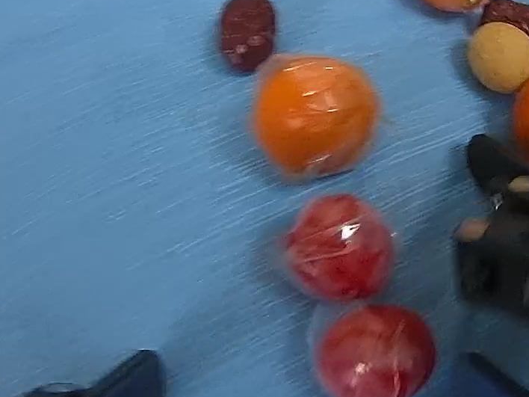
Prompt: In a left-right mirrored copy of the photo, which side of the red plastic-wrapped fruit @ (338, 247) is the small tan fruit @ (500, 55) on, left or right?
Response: Left

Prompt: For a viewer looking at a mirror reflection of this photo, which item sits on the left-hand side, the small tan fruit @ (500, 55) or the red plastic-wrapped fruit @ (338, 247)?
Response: The small tan fruit

